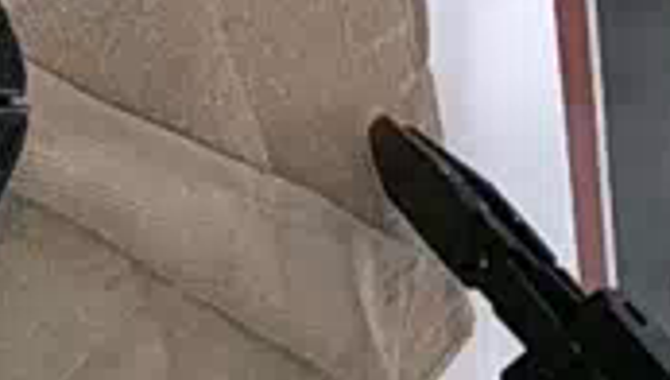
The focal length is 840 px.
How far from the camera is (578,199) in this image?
3167 millimetres

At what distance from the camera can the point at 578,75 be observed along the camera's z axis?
9.974 feet

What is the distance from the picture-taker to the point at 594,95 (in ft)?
10.470

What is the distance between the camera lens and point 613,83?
3386 mm

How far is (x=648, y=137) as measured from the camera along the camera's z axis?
3.868m

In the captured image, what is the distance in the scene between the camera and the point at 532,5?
58.8 centimetres

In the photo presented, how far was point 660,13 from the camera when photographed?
12.654 ft

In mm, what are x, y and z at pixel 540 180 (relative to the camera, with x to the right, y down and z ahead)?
(152, -9, 632)

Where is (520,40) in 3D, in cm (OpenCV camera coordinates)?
(12.9, -10.4, 58.0)

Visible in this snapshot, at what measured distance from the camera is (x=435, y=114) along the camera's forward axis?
1.565ft

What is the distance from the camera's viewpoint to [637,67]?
3629mm
